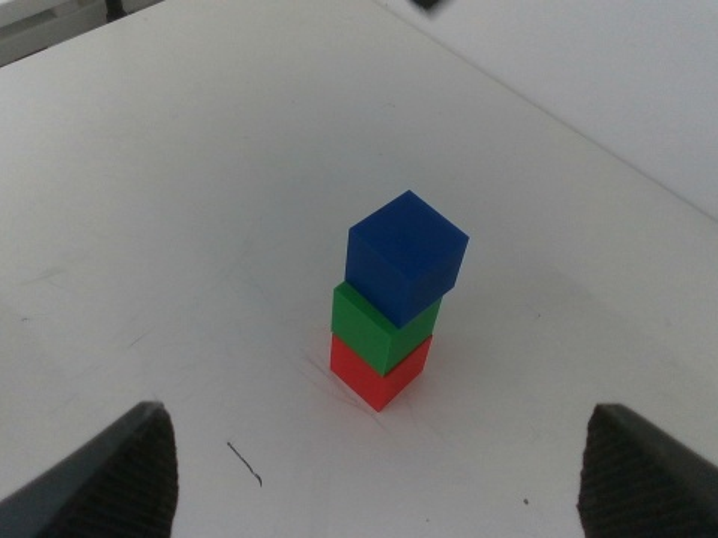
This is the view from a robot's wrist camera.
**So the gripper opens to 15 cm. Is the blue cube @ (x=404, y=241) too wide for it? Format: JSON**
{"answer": false}

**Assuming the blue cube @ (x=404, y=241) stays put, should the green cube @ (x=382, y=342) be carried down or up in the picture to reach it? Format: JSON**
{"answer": "up"}

